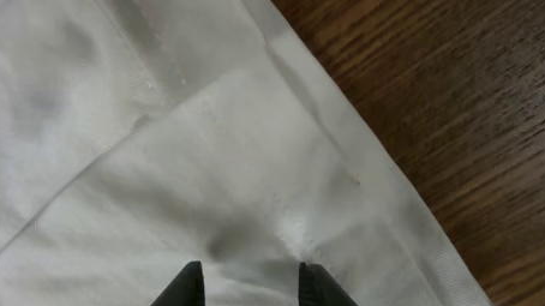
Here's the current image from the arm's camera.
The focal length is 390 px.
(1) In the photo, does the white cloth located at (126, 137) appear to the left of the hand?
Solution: yes
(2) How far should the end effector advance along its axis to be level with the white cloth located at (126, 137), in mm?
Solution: 18 millimetres
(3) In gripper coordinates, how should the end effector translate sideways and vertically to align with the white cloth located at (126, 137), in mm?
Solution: 34 millimetres to the left, 30 millimetres up
